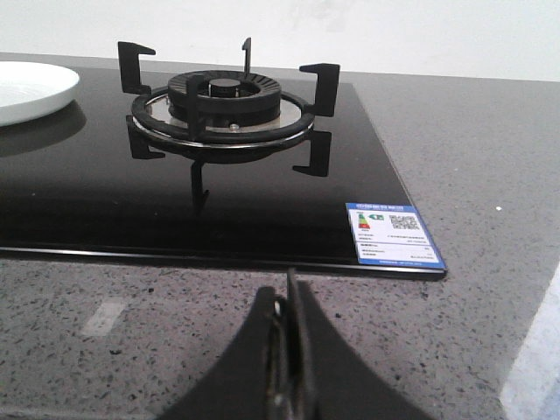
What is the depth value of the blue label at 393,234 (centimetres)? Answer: roughly 26 centimeters
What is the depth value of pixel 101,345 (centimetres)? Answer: roughly 18 centimeters
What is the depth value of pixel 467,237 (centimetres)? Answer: roughly 27 centimeters
